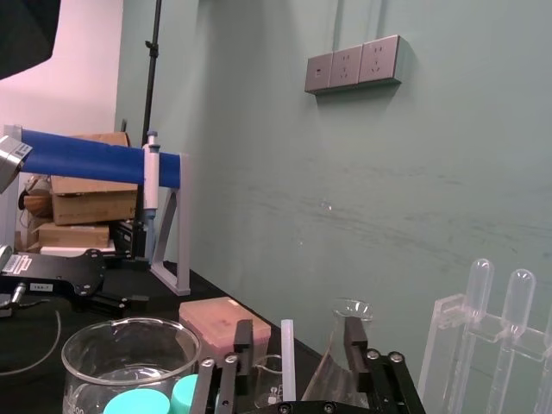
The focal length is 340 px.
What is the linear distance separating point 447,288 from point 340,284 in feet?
0.842

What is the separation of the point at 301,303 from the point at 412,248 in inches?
14.27

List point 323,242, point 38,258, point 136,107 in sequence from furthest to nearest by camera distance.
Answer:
point 136,107
point 323,242
point 38,258

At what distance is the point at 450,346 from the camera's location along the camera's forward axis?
235 mm

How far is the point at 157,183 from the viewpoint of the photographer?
62.3 centimetres

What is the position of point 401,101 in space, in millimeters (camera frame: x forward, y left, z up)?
(716, -258, 236)

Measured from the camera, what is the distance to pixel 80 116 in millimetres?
2277

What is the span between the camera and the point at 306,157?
0.927 meters

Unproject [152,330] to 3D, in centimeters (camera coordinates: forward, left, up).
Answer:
(28.9, 10.9, -10.1)

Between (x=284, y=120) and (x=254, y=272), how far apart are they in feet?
1.576

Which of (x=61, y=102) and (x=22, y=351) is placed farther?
(x=61, y=102)

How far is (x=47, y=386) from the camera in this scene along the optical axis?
0.362 metres

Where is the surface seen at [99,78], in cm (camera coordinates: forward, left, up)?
(228.5, 122.0, 91.3)

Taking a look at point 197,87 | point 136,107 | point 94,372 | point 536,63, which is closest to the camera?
point 94,372

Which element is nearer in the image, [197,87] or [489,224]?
[489,224]

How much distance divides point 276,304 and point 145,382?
820 millimetres

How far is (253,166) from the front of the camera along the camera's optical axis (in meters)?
1.113

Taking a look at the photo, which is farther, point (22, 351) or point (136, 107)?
point (136, 107)

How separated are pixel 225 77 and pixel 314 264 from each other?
31.15 inches

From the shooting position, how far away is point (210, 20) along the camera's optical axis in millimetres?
1356

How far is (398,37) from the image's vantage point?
2.267 feet

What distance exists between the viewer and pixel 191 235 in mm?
1436

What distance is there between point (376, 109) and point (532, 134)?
1.016 ft
